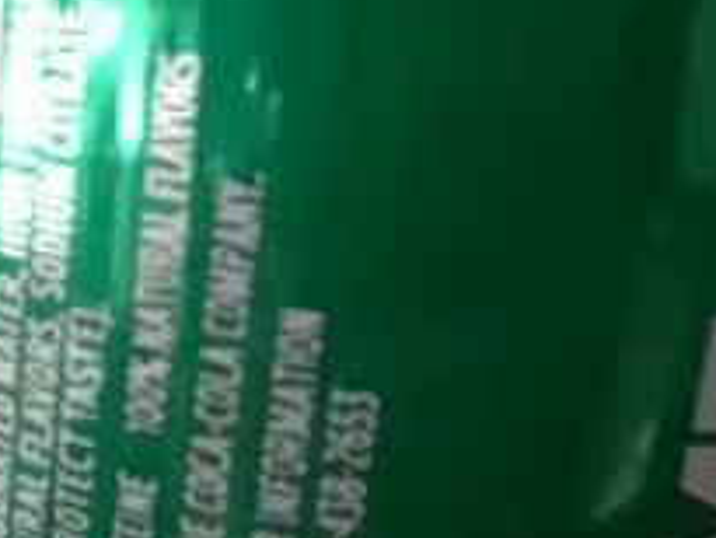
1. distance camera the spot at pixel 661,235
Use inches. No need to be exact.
2 inches
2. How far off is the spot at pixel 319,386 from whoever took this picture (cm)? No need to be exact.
5 centimetres
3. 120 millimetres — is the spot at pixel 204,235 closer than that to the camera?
Yes
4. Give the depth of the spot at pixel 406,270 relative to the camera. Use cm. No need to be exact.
5 centimetres
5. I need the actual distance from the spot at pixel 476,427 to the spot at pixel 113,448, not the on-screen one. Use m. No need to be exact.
0.02 metres
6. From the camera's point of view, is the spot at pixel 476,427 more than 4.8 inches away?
No
